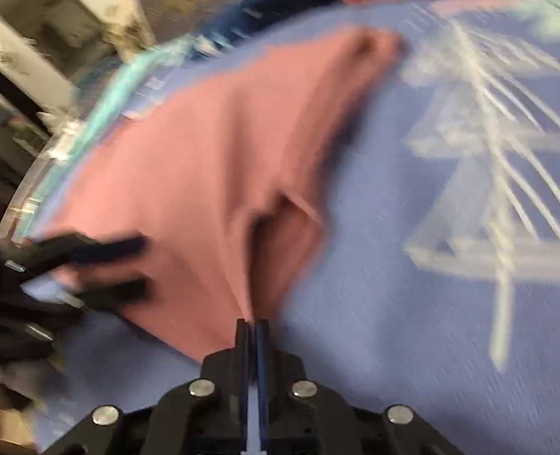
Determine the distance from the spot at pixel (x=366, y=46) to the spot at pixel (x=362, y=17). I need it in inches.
4.2 in

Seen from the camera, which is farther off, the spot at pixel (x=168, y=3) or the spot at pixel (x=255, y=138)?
the spot at pixel (x=168, y=3)

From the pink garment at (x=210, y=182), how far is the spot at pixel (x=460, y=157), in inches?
5.4 in

